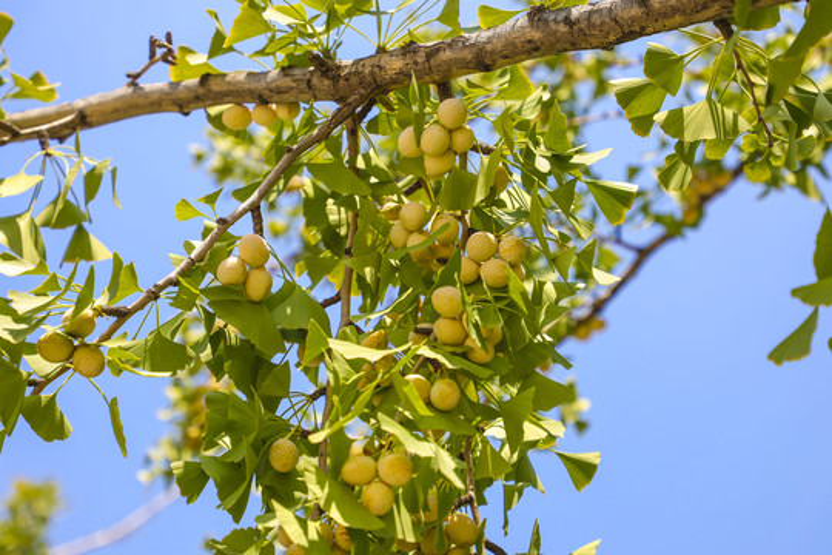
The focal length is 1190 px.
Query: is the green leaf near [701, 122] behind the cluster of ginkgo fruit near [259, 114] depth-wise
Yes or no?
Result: No.
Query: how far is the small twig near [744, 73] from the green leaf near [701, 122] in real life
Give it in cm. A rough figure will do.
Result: 5
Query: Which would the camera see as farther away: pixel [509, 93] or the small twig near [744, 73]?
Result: pixel [509, 93]
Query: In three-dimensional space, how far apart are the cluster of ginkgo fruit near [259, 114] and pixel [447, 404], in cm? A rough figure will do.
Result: 40
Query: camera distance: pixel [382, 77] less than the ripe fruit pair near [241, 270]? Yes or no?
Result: No.
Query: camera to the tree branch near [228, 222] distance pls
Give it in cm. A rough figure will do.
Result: 86
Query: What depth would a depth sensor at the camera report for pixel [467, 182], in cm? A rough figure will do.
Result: 83
